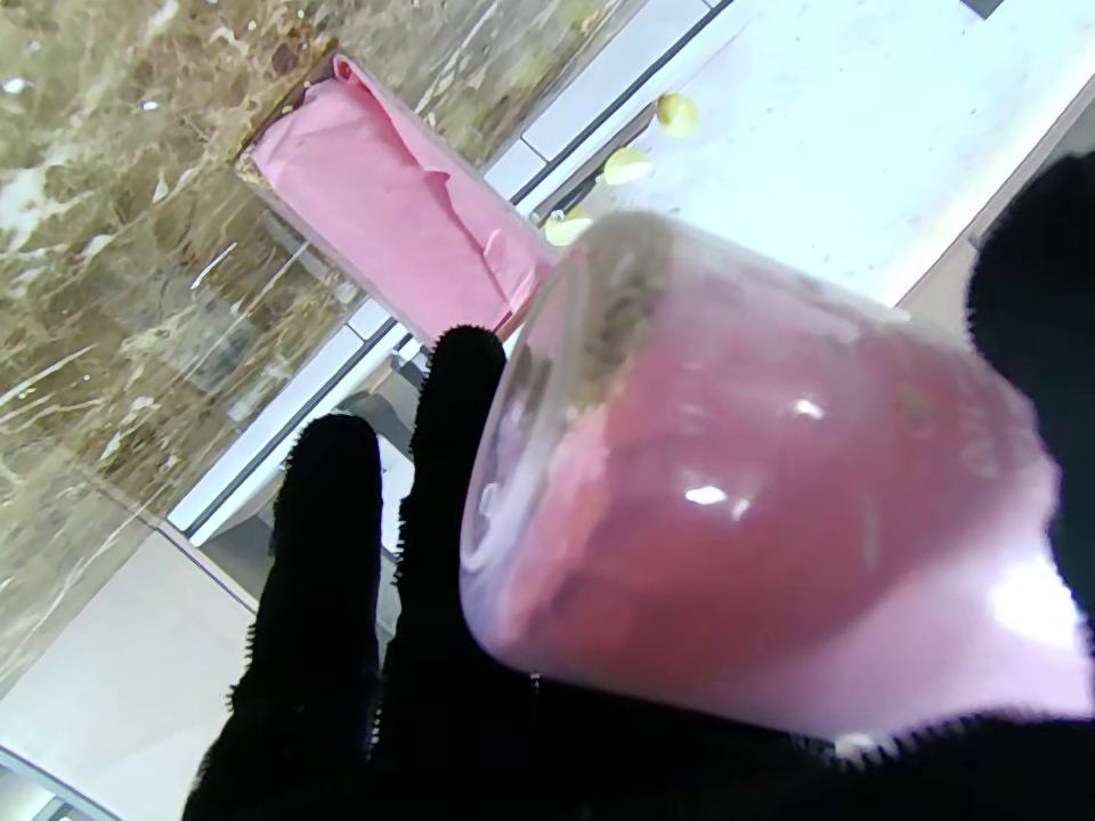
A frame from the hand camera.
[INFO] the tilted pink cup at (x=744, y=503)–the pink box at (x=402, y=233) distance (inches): 7.1
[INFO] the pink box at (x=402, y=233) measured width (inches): 2.2
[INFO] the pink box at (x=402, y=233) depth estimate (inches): 8.4
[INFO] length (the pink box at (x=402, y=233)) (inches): 4.0
